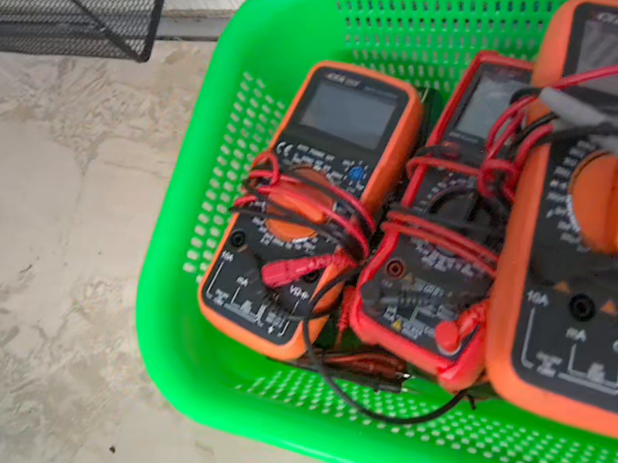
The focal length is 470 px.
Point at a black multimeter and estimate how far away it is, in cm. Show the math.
Position in the image: (348, 135)
Edges: (239, 341), (378, 73)
Size in pixels = sqrt((378 - 239)^2 + (341 - 73)^2) = 302 px
Real size: about 17.3 cm
Depth = focal length * real size / size in pixels = 470 * 17.3 / 302 = 26.9 cm
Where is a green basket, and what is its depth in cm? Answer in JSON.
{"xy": [404, 18], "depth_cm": 30.5}
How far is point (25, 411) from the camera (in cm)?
37.7
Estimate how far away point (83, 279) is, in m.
0.400
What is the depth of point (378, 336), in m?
0.236
